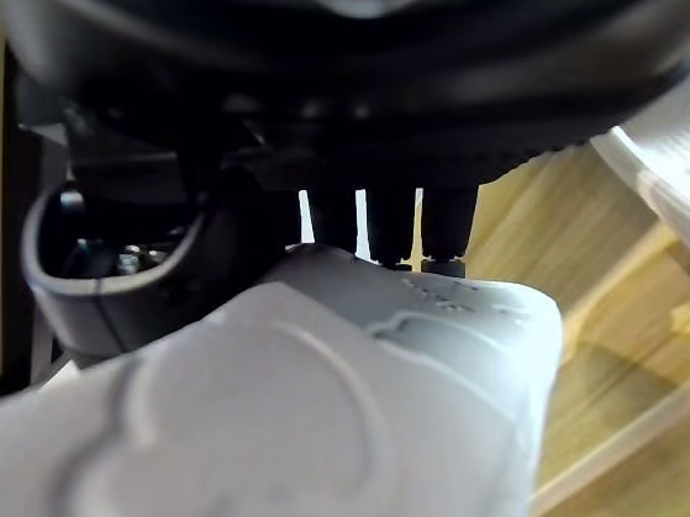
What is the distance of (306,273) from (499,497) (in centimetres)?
5.5

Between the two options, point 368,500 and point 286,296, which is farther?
point 286,296

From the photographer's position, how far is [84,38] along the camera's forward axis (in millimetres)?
45

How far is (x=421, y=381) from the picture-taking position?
67 mm

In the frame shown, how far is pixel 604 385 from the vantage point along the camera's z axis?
0.28 m

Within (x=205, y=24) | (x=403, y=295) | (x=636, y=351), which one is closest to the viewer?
(x=205, y=24)

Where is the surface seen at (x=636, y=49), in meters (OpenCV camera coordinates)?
(0.037, -0.027, 0.048)

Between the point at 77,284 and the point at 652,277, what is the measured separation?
30.7 centimetres

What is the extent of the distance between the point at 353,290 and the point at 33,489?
0.06 metres

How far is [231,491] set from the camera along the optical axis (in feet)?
0.15

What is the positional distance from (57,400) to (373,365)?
50mm

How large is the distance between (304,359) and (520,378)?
0.159 feet

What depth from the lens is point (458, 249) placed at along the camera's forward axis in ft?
0.40

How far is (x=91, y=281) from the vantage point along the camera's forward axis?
0.06 m

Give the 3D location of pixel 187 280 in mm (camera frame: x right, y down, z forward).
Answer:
(-28, 4, 64)

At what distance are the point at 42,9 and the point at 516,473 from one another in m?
0.10

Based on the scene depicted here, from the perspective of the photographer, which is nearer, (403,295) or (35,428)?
(35,428)

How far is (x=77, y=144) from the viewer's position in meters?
0.06

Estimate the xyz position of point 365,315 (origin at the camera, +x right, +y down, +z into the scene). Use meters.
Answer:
(0.004, 0.012, 0.075)

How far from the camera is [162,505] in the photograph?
4.4 centimetres

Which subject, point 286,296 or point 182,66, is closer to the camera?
point 182,66

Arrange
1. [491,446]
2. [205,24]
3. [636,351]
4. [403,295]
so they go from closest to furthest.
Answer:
[205,24], [491,446], [403,295], [636,351]

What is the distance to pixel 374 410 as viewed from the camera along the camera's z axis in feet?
0.19
